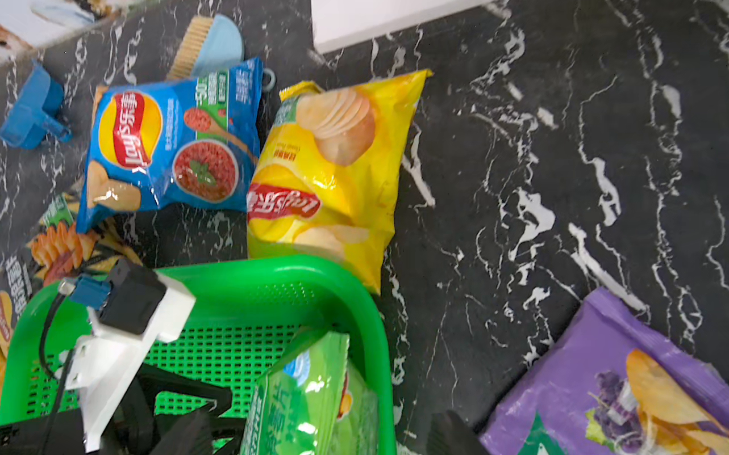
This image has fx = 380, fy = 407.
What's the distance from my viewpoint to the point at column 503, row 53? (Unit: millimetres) Approximately 371 millimetres.
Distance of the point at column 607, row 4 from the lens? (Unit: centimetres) Approximately 35.5 centimetres.
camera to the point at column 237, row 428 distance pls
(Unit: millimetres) Approximately 292 millimetres.
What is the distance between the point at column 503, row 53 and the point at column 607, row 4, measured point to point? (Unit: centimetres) Approximately 8.9 centimetres.
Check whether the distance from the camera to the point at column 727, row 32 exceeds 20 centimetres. Yes.
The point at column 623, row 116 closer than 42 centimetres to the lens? Yes.
